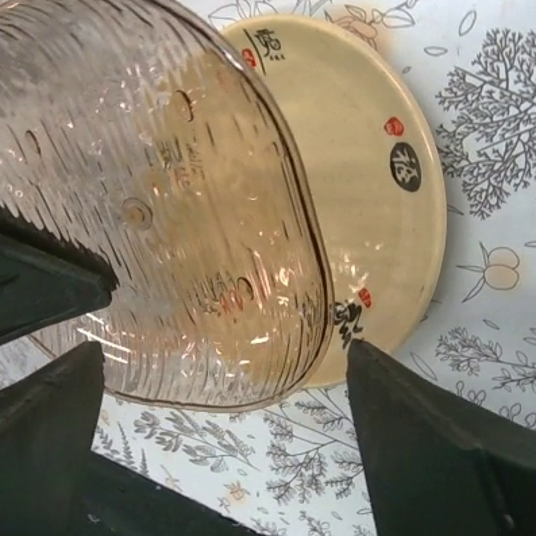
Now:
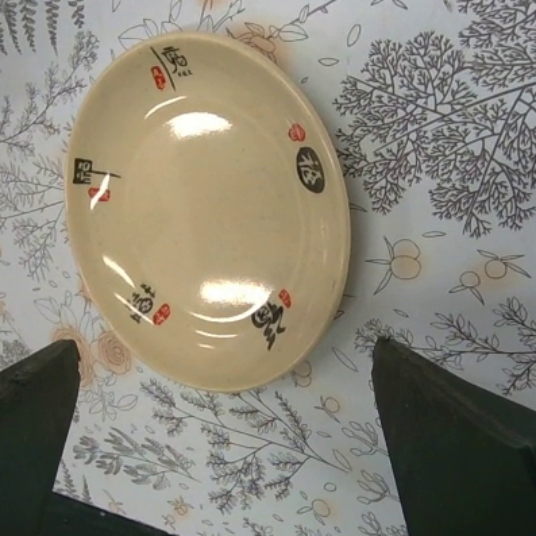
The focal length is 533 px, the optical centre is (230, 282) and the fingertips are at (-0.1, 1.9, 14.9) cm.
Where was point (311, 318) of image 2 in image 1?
[392, 321]
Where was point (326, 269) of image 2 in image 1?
[413, 272]
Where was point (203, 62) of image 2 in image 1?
[297, 47]
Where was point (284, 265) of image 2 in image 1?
[367, 264]
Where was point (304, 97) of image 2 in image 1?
[405, 88]
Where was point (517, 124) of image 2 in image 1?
out of view
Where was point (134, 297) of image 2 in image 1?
[205, 284]
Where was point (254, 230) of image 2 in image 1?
[338, 225]
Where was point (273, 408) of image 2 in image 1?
[341, 407]
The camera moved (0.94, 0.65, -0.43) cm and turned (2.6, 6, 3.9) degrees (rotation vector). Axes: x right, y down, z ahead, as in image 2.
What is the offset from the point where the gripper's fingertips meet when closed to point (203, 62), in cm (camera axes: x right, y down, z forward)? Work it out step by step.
Same point in image 1: (297, 47)
Lens distortion: small, but the shift is too small to rely on once the turn is undone
Estimated depth ≈ 20.8 cm
Right of the camera = (x - centre x) * depth / focal length = (203 - 230) * 20.8 / 533 = -1.1 cm
Down from the camera = (y - centre y) * depth / focal length = (62 - 282) * 20.8 / 533 = -8.6 cm
From the fingertips = (right, down, depth) - fingertips = (-1.1, -8.6, 20.8) - (-0.1, 1.9, 14.9) = (-1.0, -10.5, 5.9) cm
Between the fingers? no
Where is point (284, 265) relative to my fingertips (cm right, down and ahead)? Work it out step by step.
Same point in image 1: (367, 264)
Lens distortion: small
With the camera's turn undone = (367, 264) rotated by (-2.6, -6, -3.9) degrees = (308, 281)
Shift in x = 308 - 284 = 24 px
Pixels from centre = 308 - 230 = 78 px
Depth = (focal length * move right - pixels from centre * move ahead) / shift = (533 * 0.94 - 78 * (-0.43)) / 24 = (501.02 - (-33.54)) / 24 = 534.56 / 24 = 22.3 cm
Right of the camera = (x - centre x) * depth / focal length = (284 - 230) * 22.3 / 533 = 2.3 cm
Down from the camera = (y - centre y) * depth / focal length = (265 - 282) * 22.3 / 533 = -0.7 cm
From the fingertips = (right, down, depth) - fingertips = (2.3, -0.7, 22.3) - (-0.1, 1.9, 14.9) = (2.4, -2.6, 7.4) cm
Between the fingers? no
